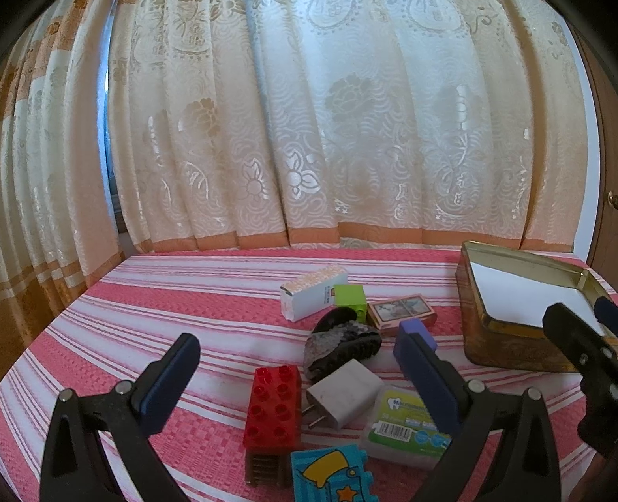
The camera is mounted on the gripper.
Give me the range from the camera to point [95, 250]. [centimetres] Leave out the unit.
36.6
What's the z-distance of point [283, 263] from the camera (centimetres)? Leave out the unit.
39.4
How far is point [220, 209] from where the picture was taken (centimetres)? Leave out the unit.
42.7
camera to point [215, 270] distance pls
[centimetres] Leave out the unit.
38.0
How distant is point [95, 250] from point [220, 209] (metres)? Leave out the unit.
0.303
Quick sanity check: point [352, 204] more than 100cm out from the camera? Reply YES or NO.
NO.
